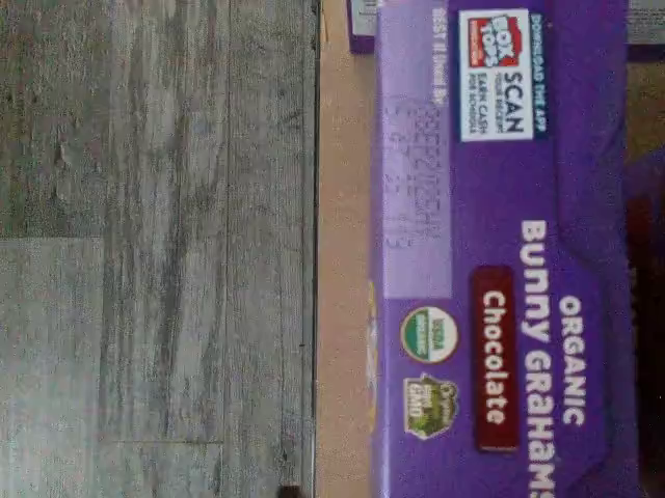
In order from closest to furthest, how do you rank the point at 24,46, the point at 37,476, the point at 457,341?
1. the point at 457,341
2. the point at 37,476
3. the point at 24,46

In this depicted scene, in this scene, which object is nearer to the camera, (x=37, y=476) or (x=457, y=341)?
(x=457, y=341)

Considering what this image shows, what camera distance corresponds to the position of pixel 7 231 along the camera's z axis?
15.43 inches

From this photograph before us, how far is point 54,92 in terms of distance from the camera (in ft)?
1.31

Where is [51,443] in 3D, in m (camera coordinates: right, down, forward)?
(-0.174, 0.110, 0.378)

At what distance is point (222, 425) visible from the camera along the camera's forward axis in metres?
0.38

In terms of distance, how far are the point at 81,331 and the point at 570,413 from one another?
1.124 ft

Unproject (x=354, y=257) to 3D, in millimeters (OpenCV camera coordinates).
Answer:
(7, -1, 314)

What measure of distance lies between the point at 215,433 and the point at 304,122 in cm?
19.8

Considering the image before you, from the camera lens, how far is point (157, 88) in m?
0.40

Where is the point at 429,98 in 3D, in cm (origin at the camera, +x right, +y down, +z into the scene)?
(1.6, -2.9, 11.3)

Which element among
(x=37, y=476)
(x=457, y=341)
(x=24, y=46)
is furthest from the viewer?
(x=24, y=46)

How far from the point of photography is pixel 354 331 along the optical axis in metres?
0.31

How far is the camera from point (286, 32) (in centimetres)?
39.9

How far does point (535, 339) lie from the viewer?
0.345ft

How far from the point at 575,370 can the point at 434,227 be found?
33 mm

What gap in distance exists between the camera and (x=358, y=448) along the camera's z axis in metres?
0.30

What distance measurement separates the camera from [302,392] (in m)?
0.38

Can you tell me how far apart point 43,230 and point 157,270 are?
0.249 feet

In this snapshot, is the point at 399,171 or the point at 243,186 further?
the point at 243,186

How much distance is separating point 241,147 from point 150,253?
3.42 inches

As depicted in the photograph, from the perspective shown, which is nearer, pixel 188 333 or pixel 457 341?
pixel 457 341

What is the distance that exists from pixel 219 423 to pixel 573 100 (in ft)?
1.03
